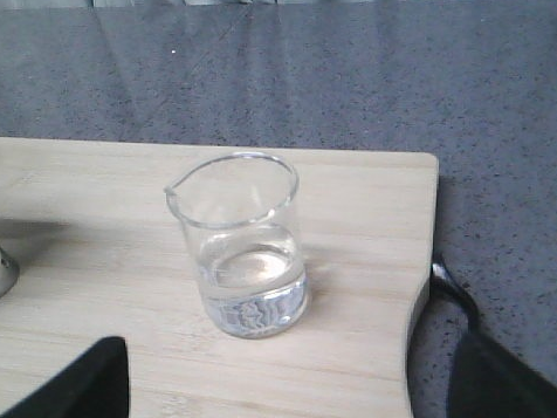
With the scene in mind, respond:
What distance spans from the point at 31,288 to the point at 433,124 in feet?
0.875

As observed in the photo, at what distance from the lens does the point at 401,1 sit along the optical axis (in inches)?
23.50

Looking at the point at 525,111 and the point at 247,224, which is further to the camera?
the point at 525,111

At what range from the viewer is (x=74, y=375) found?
0.095 m

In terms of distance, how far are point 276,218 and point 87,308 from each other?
10.6cm

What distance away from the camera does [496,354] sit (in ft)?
0.330

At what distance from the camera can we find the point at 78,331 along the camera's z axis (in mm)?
245

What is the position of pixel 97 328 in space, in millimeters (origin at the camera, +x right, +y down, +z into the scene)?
(-76, 51, 245)

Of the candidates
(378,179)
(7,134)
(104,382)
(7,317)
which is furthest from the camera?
(7,134)

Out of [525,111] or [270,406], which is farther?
[525,111]

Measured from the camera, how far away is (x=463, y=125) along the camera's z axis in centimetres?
38.2

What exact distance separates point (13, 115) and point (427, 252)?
0.372 meters

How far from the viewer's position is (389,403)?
198 millimetres

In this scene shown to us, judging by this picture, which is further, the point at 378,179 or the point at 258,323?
the point at 378,179

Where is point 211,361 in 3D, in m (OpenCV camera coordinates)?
(-0.026, 0.059, 0.223)

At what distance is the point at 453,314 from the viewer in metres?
0.251

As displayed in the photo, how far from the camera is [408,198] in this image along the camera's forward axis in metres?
0.292

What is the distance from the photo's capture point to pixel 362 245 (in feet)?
0.877

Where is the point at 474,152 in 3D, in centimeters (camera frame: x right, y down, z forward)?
(12.2, -3.5, 35.4)

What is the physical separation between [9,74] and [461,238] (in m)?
0.459

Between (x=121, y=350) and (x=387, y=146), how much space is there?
0.964ft

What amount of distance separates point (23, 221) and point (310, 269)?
6.50 inches

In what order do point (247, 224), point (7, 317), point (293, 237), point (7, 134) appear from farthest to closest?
point (7, 134) > point (7, 317) > point (293, 237) > point (247, 224)
